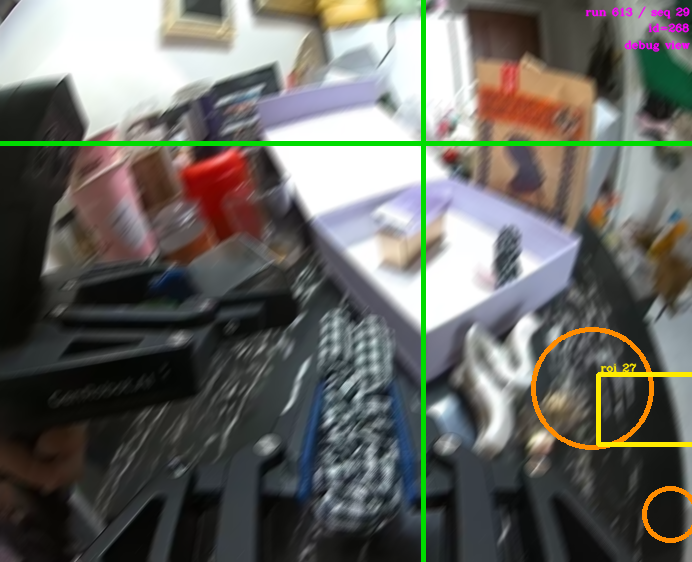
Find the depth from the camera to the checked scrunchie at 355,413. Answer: It's about 9.8 centimetres away.
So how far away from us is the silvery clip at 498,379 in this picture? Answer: Roughly 18.1 centimetres.
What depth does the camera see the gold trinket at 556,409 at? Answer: Roughly 15.1 centimetres from the viewpoint.
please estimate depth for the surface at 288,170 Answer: About 39.6 centimetres.
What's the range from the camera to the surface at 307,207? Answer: Close to 36.7 centimetres.
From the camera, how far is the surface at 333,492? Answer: About 7.0 centimetres.
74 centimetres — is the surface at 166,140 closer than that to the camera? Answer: yep
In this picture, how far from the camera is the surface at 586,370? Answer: Roughly 19.4 centimetres from the viewpoint.
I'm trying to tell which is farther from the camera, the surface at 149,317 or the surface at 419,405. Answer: My answer is the surface at 419,405.
